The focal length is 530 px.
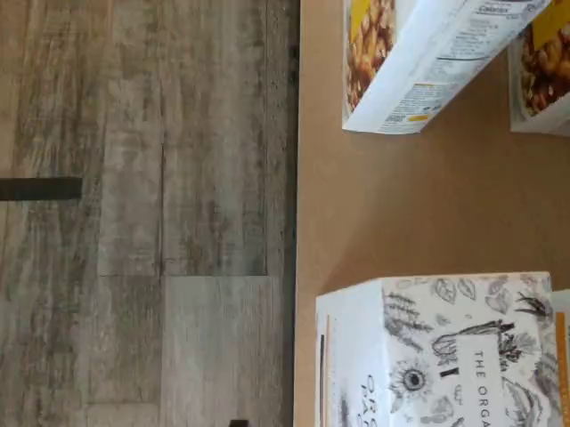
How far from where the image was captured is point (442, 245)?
0.384m

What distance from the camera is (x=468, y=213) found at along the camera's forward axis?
1.278ft

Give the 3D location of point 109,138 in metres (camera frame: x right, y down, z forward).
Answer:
(-0.153, -0.071, 0.449)

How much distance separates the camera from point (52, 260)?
42.7 cm

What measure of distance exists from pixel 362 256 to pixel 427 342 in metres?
0.191

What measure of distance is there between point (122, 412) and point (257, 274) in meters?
0.147

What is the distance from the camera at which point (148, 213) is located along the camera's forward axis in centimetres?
44.1

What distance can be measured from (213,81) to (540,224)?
288 mm

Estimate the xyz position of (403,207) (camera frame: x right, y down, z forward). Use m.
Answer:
(0.080, -0.011, 0.386)

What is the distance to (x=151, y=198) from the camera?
444mm

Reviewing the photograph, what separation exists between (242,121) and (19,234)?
20.2 centimetres

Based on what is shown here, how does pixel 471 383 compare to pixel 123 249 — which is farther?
pixel 123 249

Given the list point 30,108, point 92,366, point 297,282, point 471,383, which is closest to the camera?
point 471,383

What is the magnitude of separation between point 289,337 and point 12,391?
213 millimetres

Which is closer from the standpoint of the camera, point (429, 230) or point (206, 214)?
point (429, 230)

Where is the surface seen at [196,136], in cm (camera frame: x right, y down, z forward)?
(-8.2, -7.4, 45.8)

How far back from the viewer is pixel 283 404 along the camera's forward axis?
16.79 inches

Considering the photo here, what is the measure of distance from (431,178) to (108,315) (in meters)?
0.269

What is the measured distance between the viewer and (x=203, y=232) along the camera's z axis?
0.443 m

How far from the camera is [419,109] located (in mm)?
345

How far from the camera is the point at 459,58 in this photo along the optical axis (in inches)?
10.83

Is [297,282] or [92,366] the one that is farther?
[92,366]

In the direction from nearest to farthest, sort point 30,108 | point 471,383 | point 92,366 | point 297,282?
1. point 471,383
2. point 297,282
3. point 92,366
4. point 30,108
